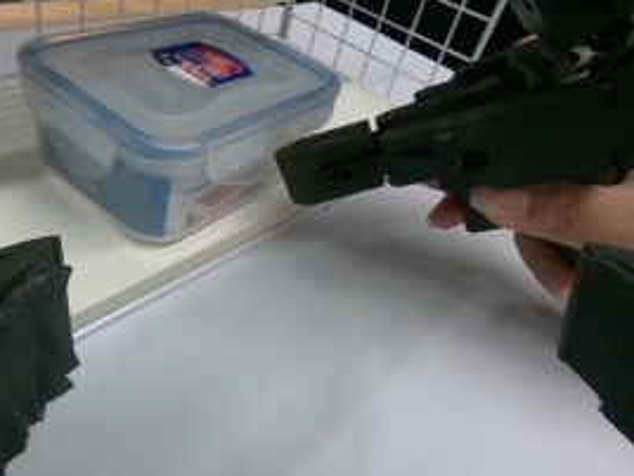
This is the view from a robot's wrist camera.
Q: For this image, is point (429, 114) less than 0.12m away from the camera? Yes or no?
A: No.
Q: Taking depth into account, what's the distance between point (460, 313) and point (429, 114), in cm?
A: Just about 9.7cm.
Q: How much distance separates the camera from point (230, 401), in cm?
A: About 17.6cm from the camera.
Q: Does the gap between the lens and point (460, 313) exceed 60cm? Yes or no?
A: No.
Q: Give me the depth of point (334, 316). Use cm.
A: It's roughly 22.2cm from the lens.
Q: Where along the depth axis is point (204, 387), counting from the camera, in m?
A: I'd estimate 0.177m.
